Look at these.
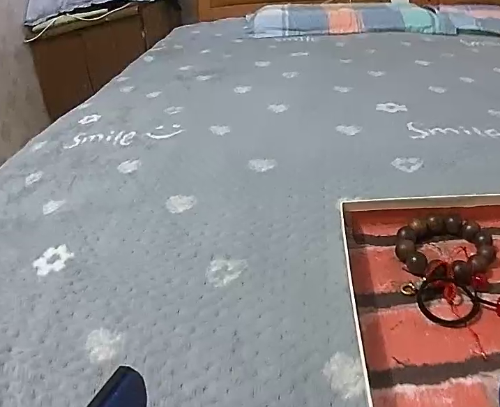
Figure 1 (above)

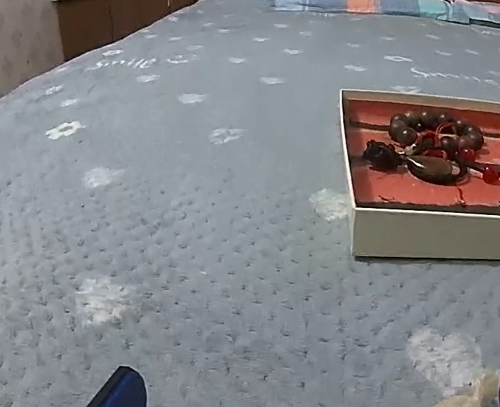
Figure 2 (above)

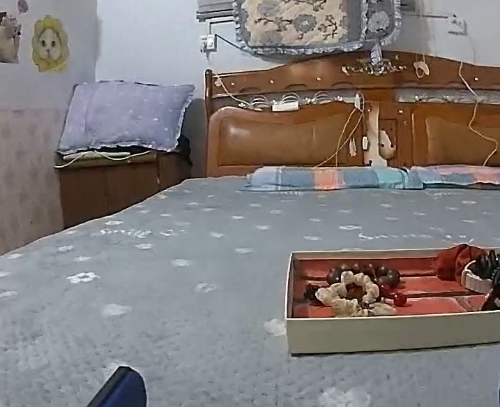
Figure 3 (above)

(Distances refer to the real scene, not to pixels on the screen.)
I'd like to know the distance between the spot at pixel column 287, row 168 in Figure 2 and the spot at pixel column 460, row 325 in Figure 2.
Estimated: 202 millimeters.

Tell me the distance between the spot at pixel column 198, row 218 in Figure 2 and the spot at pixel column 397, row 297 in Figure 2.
The distance is about 146 millimeters.

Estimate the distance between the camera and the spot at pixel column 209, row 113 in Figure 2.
Roughly 487 millimeters.

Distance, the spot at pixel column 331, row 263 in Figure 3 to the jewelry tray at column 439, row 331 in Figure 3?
Best guess: 247 millimeters.

